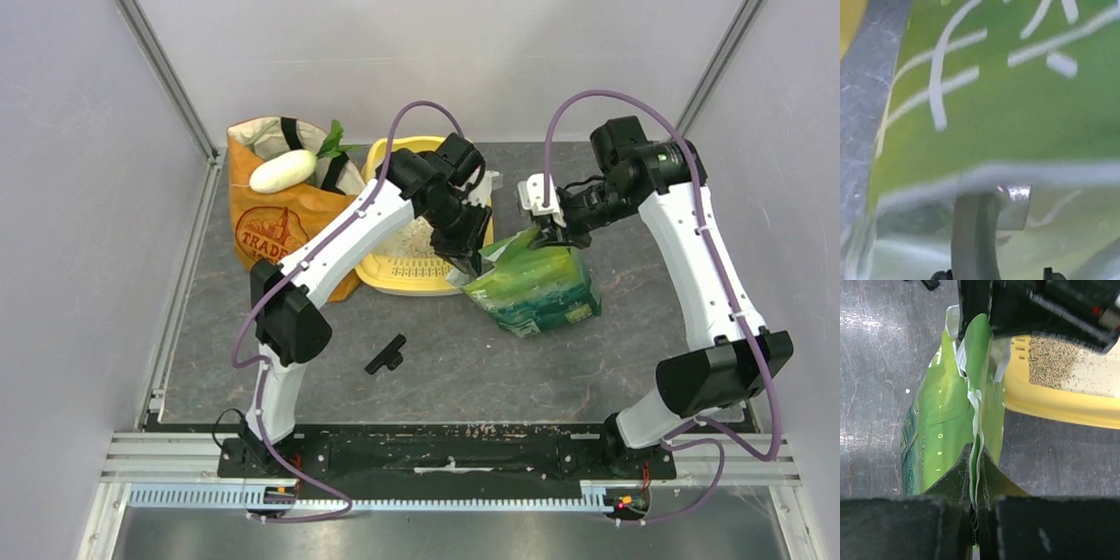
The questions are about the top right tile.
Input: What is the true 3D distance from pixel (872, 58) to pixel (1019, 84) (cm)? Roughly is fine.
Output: 18 cm
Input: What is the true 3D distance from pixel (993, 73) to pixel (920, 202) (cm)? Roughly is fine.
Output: 4 cm
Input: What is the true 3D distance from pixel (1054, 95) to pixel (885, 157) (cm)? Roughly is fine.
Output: 5 cm
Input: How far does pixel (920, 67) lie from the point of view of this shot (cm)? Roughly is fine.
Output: 17 cm
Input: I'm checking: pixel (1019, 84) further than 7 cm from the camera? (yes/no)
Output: Yes
